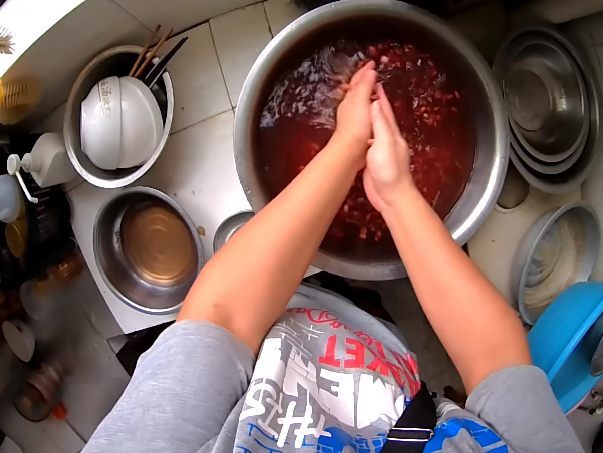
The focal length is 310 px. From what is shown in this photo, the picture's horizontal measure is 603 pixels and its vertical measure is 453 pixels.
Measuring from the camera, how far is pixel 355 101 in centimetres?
35.3

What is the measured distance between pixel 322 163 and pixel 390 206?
0.306 ft

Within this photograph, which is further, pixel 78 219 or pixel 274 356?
pixel 78 219

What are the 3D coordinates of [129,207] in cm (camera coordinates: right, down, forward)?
(-32.1, -3.1, 50.9)

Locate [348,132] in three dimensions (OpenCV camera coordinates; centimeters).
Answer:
(5.4, -11.1, 35.3)

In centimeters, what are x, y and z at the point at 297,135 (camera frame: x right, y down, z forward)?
(-0.8, -13.0, 43.2)

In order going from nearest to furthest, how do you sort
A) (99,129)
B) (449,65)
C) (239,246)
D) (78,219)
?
(239,246)
(99,129)
(449,65)
(78,219)

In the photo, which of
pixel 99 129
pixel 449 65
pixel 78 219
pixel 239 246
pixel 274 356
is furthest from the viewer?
pixel 78 219

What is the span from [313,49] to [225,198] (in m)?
0.29

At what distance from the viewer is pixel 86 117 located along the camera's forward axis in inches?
14.42

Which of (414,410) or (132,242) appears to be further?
(132,242)

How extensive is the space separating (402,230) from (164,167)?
398 mm

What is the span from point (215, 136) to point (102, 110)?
0.678 feet

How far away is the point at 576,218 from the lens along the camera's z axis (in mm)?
511

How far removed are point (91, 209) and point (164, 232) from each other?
181 millimetres

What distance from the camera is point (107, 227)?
1.590 ft

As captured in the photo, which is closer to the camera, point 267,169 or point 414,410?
point 414,410

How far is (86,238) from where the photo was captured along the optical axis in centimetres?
53.1

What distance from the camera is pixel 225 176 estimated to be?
0.53m

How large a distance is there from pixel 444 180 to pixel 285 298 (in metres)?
0.34

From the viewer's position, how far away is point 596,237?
49.0cm

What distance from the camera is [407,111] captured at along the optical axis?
17.65 inches

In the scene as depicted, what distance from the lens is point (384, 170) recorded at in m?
0.34
